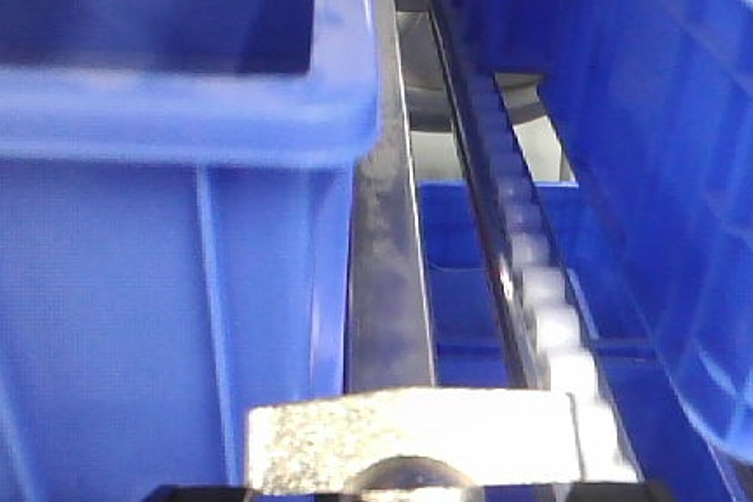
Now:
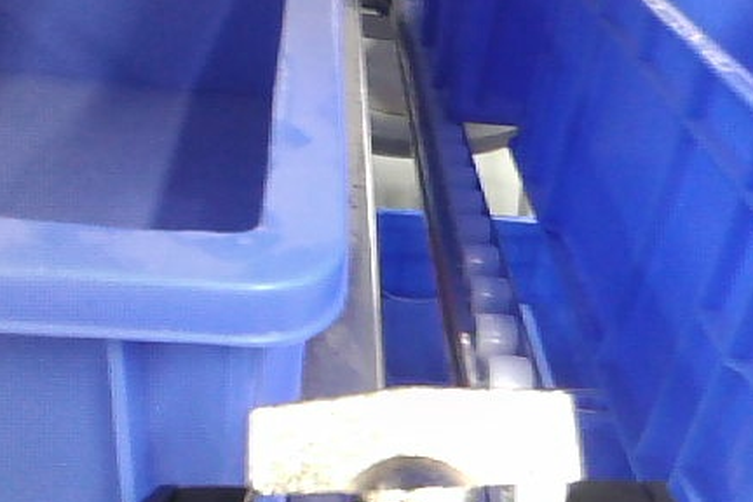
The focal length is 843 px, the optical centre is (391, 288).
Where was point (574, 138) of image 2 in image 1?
[594, 70]
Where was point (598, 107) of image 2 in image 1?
[614, 35]
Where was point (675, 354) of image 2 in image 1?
[687, 238]
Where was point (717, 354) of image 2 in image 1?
[718, 223]
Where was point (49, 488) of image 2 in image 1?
[151, 318]
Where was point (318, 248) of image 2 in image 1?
[355, 90]
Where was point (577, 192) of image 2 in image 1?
[600, 119]
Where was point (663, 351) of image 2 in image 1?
[677, 240]
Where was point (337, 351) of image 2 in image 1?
[382, 260]
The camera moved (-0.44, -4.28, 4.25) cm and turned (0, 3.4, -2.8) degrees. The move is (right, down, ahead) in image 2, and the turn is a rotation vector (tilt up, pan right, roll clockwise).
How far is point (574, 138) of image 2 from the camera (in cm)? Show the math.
Match in image 1: (594, 70)
Lens distortion: small
With the camera's turn undone = (594, 70) rotated by (0, -3.4, 2.8) degrees = (552, 82)
Parallax in y = 82 - 138 = -56 px
Pixels from centre = 82 - 288 = -206 px
Depth = (focal length * move down - pixels from centre * move ahead) / parallax = (843 * (-4.28) - (-206) * 4.25) / (-56) = (-3608.04 - (-875.5)) / (-56) = -2732.54 / (-56) = 48.8 cm
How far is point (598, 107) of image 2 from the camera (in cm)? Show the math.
Match in image 1: (614, 35)
Lens distortion: small
With the camera's turn undone = (614, 35) rotated by (0, -3.4, 2.8) degrees = (573, 48)
Parallax in y = 48 - 107 = -59 px
Pixels from centre = 48 - 288 = -240 px
Depth = (focal length * move down - pixels from centre * move ahead) / parallax = (843 * (-4.28) - (-240) * 4.25) / (-59) = (-3608.04 - (-1020)) / (-59) = -2588.04 / (-59) = 43.9 cm
